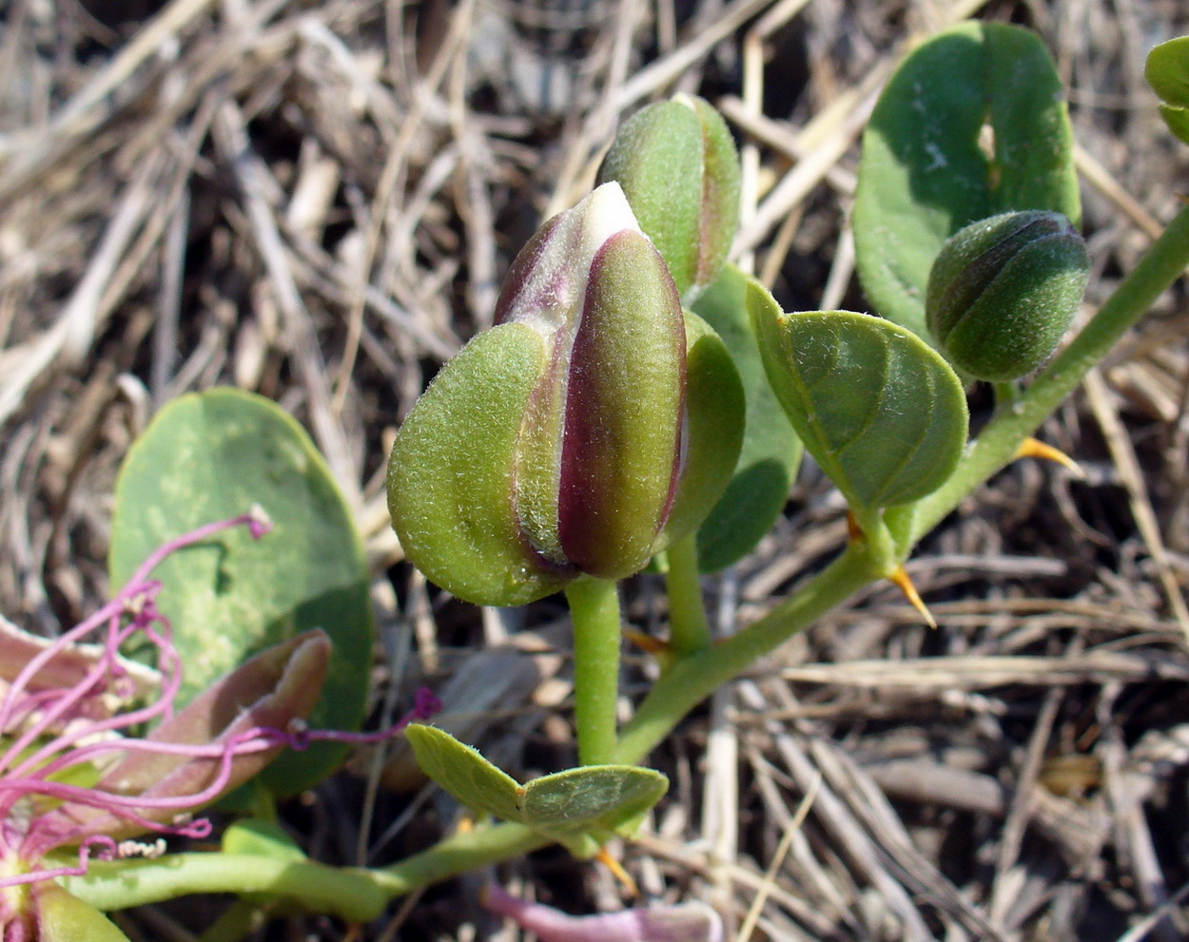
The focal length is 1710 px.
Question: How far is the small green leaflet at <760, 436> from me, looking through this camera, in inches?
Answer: 4.6 in.

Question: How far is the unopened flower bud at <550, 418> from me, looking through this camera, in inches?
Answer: 3.6 in.

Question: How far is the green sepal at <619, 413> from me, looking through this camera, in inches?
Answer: 3.6 in.

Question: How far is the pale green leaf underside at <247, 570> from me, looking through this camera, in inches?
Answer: 5.0 in.

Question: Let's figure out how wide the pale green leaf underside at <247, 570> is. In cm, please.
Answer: 1.8 cm.

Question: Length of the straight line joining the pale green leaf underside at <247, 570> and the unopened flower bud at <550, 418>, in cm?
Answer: 4.3 cm.

